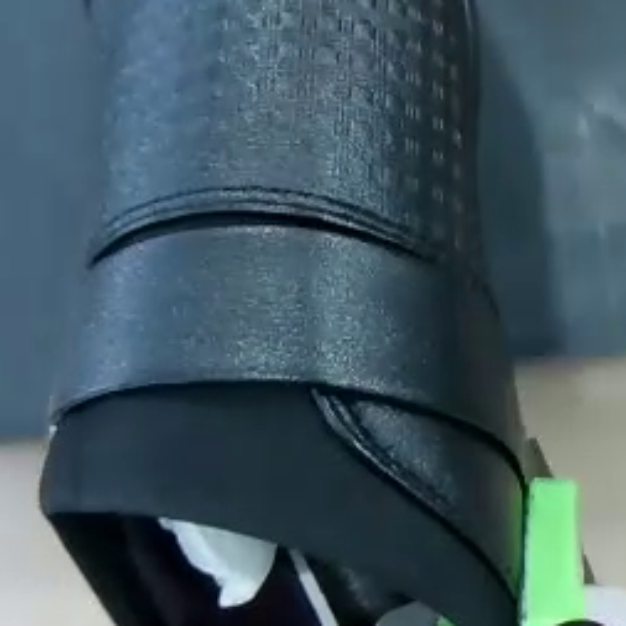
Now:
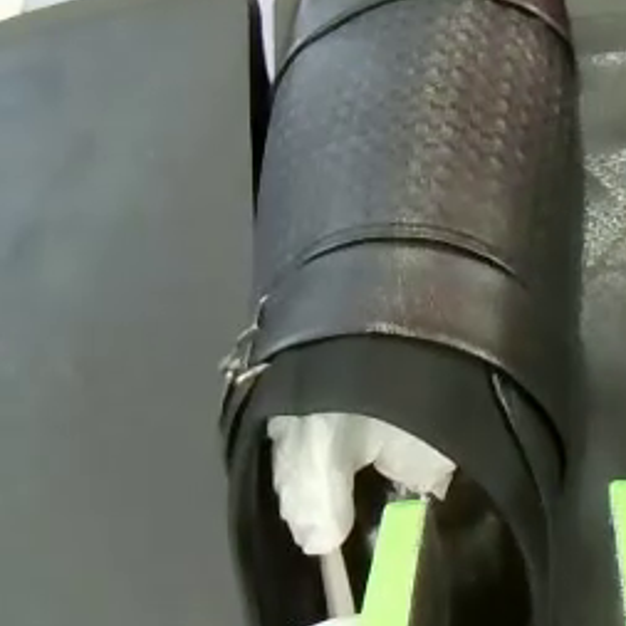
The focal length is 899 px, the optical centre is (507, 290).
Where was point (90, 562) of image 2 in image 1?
hidden
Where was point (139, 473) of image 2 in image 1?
hidden
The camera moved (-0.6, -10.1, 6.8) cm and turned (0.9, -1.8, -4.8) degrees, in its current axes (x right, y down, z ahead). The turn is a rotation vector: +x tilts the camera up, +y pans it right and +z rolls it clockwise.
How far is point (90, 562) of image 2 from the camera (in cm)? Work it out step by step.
In image 1: hidden, so can't triangulate
Estimated depth ≈ 27.9 cm
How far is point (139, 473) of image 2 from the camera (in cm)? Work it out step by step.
In image 1: hidden, so can't triangulate
Estimated depth ≈ 27.6 cm
